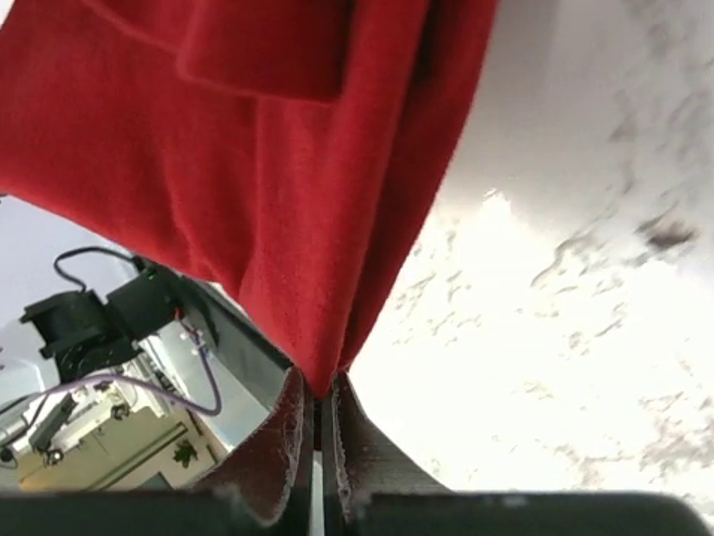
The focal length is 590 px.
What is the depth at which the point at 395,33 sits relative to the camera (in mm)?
121

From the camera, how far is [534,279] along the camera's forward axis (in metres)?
0.18

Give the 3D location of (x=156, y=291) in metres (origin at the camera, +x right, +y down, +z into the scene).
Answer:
(-0.216, 0.026, 0.618)

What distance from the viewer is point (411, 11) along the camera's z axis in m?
0.12

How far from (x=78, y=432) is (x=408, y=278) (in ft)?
4.94

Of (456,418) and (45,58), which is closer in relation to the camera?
(45,58)

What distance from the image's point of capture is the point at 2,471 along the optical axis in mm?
986

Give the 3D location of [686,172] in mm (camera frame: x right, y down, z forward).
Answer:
(70, -20, 129)

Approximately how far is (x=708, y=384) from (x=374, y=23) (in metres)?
0.12

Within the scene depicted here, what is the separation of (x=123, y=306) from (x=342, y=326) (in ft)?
1.72

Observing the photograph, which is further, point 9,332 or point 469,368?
point 9,332

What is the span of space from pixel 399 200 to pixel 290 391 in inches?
2.06

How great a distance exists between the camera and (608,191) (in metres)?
0.15

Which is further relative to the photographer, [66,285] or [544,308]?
[66,285]

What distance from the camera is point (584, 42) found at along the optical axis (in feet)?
0.43

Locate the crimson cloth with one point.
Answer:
[289,164]

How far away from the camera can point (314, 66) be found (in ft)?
0.42

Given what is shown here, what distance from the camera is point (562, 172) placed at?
15.4 centimetres
